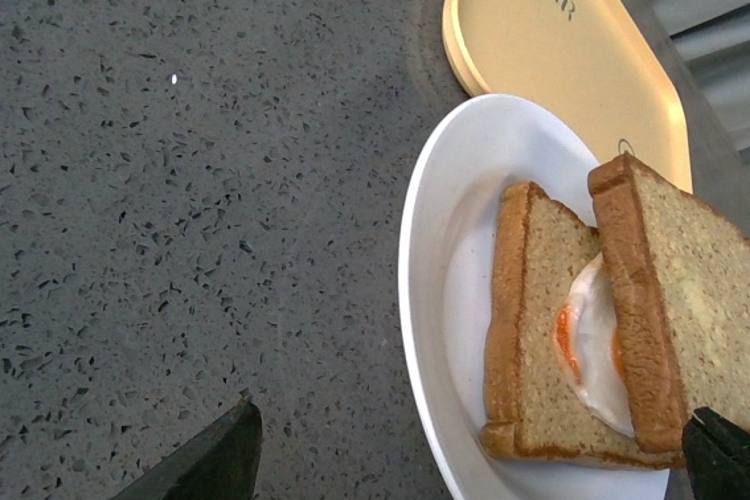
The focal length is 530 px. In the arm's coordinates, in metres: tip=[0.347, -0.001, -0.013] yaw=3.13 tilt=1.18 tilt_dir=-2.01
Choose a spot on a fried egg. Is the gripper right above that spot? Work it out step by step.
Fried egg: pixel (594, 344)
Going straight down, the gripper lands at: (275, 463)
Error right in the image ≈ 0.109 m
Error up in the image ≈ 0.058 m
Image right, in the arm's axes = (cos(yaw), sin(yaw)) = (cos(3.13), sin(3.13)) = (-1.000, 0.012)
Image up, in the arm's axes = (-sin(yaw), cos(yaw)) = (-0.012, -1.000)
Move = error right × image right + error up × image up = 0.109 × (-1.000, 0.012) + 0.058 × (-0.012, -1.000) = (-0.110, -0.057) m
New position = tip + move = (0.347, -0.001) + (-0.110, -0.057) = (0.237, -0.058) m
Length of the move = √((-0.110)² + (-0.057)²) = 0.124 m
Lined up (within 0.02 m)? 0.124 ≥ 0.02, so no
